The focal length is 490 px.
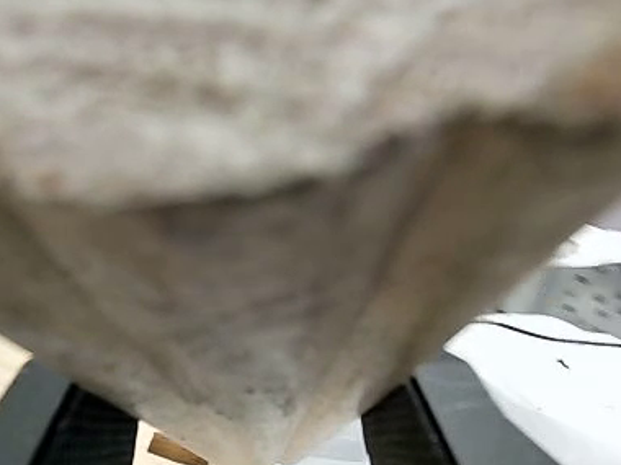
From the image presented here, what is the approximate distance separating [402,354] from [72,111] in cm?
4.4

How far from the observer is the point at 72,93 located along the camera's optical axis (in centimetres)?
3.8

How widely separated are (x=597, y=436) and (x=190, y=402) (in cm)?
44.8

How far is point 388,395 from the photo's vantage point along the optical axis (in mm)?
75

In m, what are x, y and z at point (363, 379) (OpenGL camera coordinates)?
(0.007, -0.019, -0.065)

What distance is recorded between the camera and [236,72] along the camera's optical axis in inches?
1.54

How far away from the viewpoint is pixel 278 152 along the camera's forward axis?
3.6cm

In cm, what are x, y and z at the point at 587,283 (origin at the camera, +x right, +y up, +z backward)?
(17.8, -3.5, -34.9)

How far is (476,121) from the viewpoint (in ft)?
0.12

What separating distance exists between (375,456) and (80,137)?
2.81 inches

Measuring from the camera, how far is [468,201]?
1.62 inches

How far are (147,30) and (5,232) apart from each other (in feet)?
0.06

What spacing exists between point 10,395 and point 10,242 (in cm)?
3.6

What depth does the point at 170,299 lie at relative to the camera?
0.04 metres

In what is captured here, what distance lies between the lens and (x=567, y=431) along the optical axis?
0.41 m

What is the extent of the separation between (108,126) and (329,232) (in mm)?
19

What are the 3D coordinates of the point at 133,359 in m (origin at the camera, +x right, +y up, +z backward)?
(-0.020, -0.015, -0.054)

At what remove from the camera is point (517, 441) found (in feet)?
0.20
